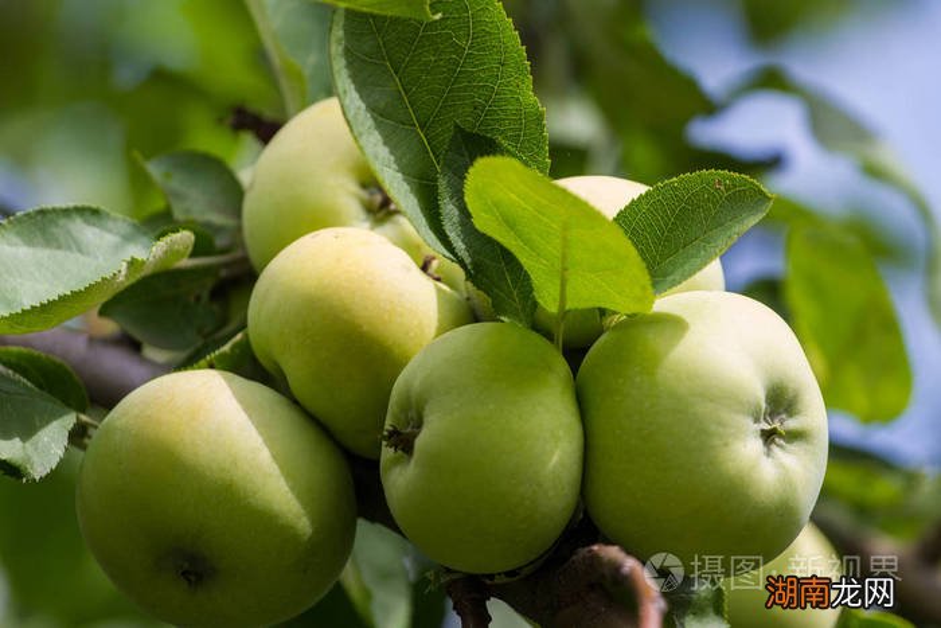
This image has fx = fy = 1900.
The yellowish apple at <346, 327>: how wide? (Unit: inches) Around 2.1 inches.
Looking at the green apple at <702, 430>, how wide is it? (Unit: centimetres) Around 6.3 centimetres.
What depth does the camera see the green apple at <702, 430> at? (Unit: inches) Around 16.9 inches.
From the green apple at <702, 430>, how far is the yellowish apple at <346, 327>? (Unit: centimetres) Around 9.3 centimetres.
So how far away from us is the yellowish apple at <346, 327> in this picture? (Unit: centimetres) Around 46.5 centimetres.
